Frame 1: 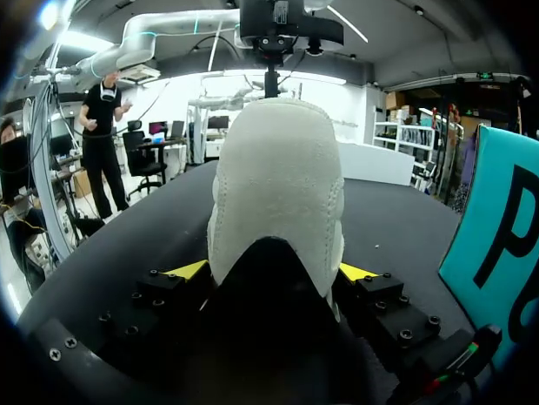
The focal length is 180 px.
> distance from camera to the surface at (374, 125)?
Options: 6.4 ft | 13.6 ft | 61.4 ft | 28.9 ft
13.6 ft
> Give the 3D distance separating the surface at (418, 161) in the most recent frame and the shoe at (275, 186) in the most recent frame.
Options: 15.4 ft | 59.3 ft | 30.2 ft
15.4 ft
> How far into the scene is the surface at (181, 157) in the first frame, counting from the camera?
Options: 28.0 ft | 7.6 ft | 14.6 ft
7.6 ft
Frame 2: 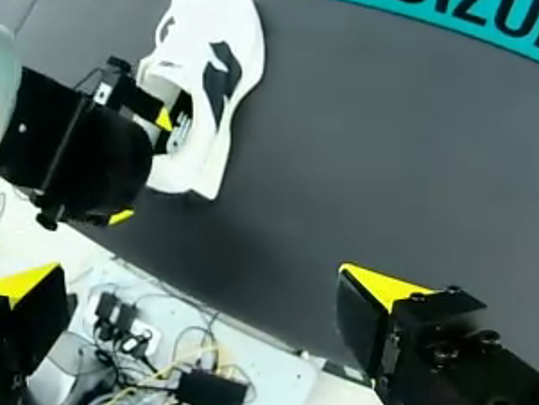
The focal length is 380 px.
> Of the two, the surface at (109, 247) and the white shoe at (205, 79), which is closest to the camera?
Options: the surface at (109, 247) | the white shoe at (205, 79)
the white shoe at (205, 79)
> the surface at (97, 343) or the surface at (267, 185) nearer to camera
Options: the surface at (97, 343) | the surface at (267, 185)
the surface at (267, 185)
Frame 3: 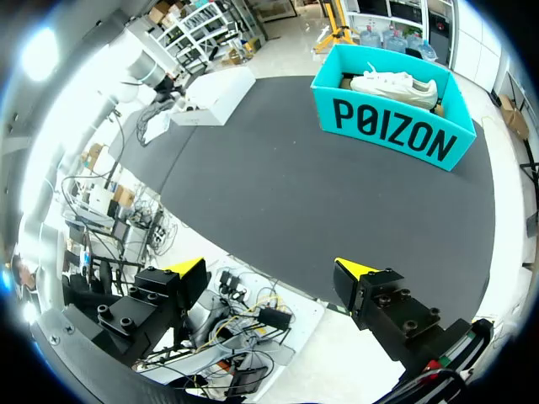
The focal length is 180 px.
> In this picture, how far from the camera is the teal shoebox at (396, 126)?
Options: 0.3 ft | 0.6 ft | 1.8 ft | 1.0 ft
1.0 ft
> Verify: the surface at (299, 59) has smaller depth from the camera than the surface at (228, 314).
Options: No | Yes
No
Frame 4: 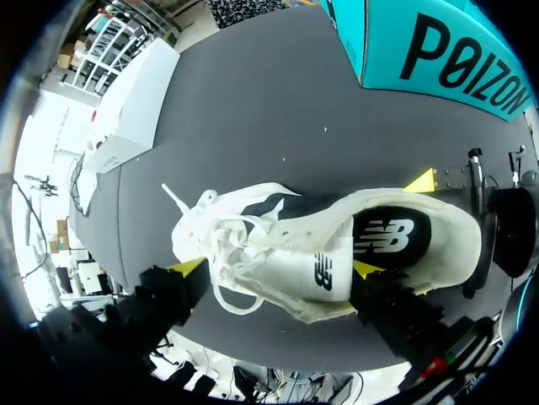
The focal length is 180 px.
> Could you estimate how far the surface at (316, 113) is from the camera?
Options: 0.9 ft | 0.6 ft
0.6 ft
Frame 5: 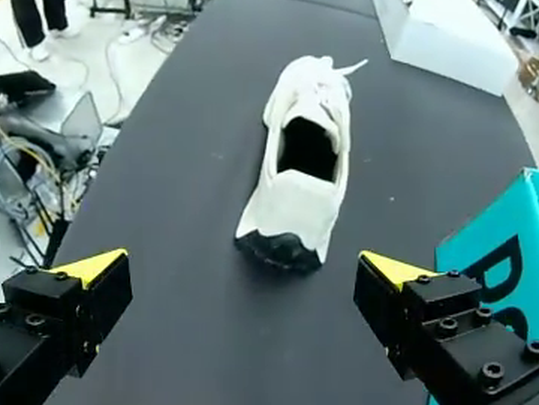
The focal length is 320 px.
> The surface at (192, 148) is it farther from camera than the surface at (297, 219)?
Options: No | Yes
Yes
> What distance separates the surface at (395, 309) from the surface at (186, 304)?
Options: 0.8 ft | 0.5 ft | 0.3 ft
0.8 ft
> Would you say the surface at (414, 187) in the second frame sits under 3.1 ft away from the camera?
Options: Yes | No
Yes
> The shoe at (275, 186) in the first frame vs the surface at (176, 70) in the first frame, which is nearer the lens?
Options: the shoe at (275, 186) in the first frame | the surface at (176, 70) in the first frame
the shoe at (275, 186) in the first frame
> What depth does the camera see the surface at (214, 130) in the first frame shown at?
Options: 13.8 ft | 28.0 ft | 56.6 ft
13.8 ft
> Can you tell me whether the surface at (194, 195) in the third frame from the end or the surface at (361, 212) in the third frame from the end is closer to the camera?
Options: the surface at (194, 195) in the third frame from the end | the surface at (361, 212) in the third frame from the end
the surface at (361, 212) in the third frame from the end
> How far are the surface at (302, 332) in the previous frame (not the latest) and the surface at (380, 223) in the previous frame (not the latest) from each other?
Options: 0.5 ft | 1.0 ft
0.5 ft
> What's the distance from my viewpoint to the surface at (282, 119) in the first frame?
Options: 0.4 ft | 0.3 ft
0.3 ft
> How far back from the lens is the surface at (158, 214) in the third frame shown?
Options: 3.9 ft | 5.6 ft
5.6 ft
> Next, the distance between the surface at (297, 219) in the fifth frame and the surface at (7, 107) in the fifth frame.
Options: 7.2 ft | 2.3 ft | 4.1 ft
4.1 ft
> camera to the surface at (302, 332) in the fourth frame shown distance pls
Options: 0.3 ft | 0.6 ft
0.6 ft
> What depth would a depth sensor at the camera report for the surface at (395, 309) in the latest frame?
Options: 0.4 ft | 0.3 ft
0.3 ft
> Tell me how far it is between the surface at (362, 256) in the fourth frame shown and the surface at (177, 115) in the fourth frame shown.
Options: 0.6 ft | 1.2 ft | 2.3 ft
1.2 ft
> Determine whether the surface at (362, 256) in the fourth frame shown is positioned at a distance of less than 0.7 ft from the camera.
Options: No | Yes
Yes
